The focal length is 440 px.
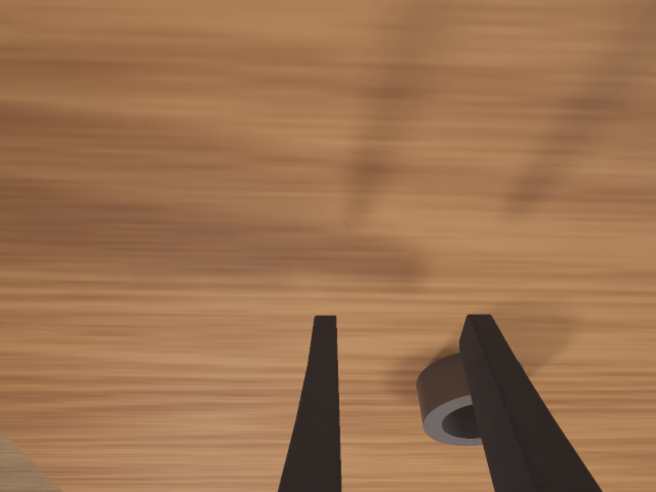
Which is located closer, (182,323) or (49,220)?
(49,220)

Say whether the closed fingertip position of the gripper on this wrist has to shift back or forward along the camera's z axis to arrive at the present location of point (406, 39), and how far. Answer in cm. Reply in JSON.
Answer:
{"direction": "back", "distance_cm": 4.0}

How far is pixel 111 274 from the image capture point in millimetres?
151

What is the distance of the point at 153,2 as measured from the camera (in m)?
0.095

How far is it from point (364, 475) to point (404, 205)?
0.206m

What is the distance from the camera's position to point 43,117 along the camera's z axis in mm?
112

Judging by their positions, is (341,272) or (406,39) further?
(341,272)

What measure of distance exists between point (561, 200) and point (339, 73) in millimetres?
77

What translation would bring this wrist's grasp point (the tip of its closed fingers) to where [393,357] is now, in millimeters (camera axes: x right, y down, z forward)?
(5, 20, 46)

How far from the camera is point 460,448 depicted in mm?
248

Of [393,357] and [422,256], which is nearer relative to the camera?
[422,256]

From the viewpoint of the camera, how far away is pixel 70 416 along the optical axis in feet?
0.716

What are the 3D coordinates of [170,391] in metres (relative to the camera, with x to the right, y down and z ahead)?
(-0.072, 0.066, 0.203)

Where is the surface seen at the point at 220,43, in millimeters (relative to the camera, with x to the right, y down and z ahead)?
(-24, -46, 101)

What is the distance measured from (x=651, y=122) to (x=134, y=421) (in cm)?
24.2

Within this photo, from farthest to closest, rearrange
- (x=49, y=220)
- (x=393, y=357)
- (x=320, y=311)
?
(x=393, y=357) > (x=320, y=311) > (x=49, y=220)

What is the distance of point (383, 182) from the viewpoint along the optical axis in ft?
0.417

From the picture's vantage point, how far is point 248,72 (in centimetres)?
10.5

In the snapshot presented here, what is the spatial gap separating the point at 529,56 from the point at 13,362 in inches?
8.56

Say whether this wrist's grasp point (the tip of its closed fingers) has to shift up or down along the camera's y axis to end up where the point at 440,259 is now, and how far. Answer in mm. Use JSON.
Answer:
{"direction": "up", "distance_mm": 22}

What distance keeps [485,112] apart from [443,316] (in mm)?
82

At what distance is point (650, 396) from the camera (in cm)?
21.1

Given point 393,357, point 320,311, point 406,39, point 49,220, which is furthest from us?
point 393,357

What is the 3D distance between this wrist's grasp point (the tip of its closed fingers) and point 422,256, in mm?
25

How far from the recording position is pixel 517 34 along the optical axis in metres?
0.100

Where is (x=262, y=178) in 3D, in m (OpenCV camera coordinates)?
(-0.018, -0.019, 0.126)
